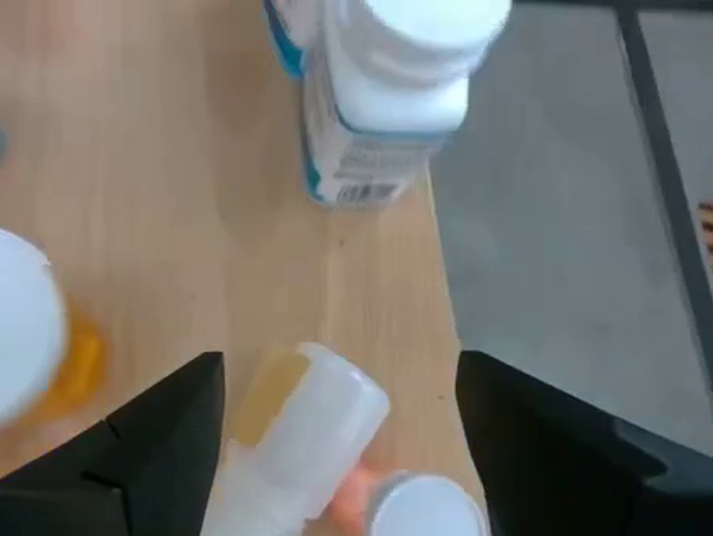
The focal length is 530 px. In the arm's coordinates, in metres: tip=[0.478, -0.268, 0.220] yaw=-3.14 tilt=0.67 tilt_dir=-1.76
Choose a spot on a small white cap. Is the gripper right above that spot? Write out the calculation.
Small white cap: pixel (425, 525)
Going straight down, the gripper lands at: (300, 409)
Error right in the picture ~ 0.019 m
Error up in the picture ~ -0.029 m
Picture right, in the arm's axes = (cos(yaw), sin(yaw)) = (cos(-3.14), sin(-3.14)) = (-1.000, -0.002)
Picture up, in the arm's axes = (-sin(yaw), cos(yaw)) = (0.002, -1.000)
Move = error right * picture right + error up * picture up = 0.019 * (-1.000, -0.002) + (-0.029) * (0.002, -1.000) = (-0.019, 0.029) m
Goal = tip + move = (0.478, -0.268) + (-0.019, 0.029) = (0.459, -0.239) m
Length of the move = sqrt((-0.019)**2 + 0.029**2) = 0.035 m
Lined up (within 0.02 m)? 0.035 >= 0.02, so no
